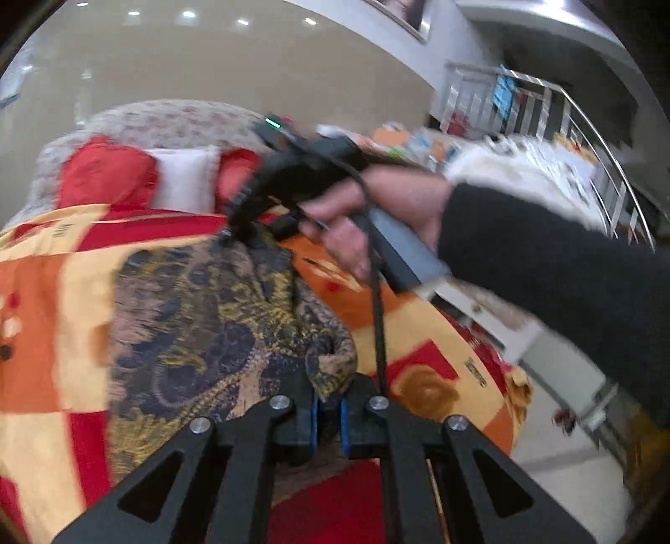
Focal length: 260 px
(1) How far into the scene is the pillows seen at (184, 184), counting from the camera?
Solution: 70.1 cm.
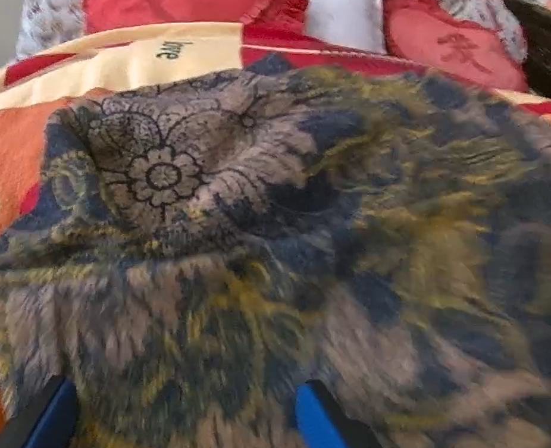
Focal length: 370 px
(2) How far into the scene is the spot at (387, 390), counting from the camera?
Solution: 11.9 cm.
